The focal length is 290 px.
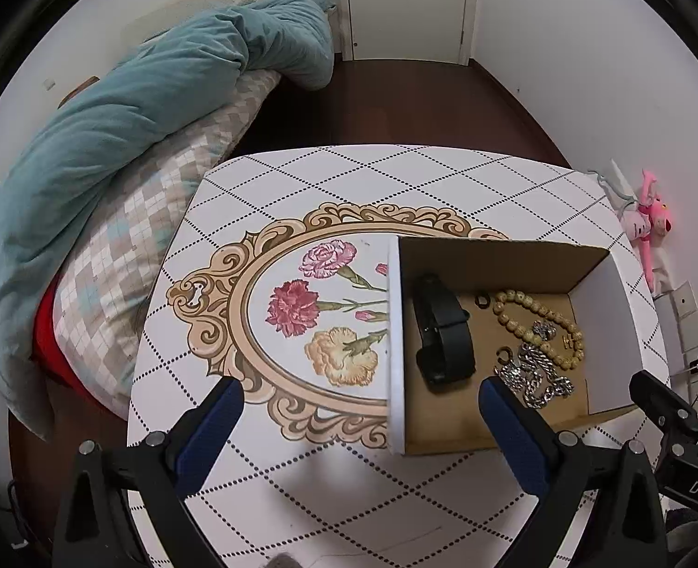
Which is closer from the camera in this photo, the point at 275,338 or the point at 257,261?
the point at 275,338

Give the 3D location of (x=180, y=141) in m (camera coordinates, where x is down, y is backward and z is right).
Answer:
(-0.226, -0.352, -0.268)

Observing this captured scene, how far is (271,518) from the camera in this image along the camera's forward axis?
0.479 feet

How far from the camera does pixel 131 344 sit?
23.8 centimetres

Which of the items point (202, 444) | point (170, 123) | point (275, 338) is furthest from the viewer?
point (170, 123)

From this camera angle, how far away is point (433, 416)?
0.573ft

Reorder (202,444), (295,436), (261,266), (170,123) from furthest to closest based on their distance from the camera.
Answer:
(170,123) → (261,266) → (295,436) → (202,444)

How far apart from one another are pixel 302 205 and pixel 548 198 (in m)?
0.284

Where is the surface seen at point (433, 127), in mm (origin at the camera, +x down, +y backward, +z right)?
(-696, -1084, 364)

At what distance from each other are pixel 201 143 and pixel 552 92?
134.4 centimetres

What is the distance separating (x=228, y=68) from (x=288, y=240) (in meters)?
0.376

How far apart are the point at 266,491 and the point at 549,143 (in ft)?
4.790

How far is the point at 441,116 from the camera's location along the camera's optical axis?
1131 mm

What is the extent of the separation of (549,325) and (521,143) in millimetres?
1264

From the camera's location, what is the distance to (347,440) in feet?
0.569

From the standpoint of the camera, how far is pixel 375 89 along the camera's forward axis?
1.305 meters

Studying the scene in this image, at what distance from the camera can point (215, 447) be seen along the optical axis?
7.9cm

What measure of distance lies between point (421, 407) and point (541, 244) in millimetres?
138

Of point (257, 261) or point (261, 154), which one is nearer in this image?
point (257, 261)

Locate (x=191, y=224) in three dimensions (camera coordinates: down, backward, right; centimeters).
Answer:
(-6.8, -28.1, -17.8)

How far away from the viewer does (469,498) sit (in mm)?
143

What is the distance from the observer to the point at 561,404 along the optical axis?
0.162 meters

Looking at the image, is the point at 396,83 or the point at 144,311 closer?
the point at 144,311
